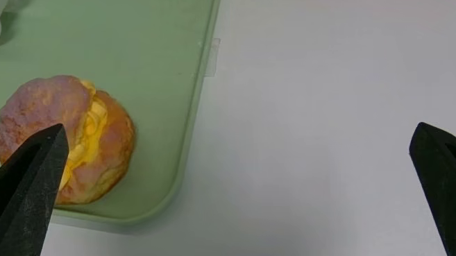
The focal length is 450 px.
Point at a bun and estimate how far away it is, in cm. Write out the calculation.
Location: (57, 100)
Opposite edges: (11, 96), (121, 178)
Size in pixels = √((121 − 11)² + (178 − 96)²) = 137 px
True size ≈ 7.5 cm
Depth = focal length × true size / size in pixels = 450 × 7.5 / 137 = 24.6 cm
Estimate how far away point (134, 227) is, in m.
0.268
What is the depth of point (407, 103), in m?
0.268
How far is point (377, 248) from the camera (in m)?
0.240
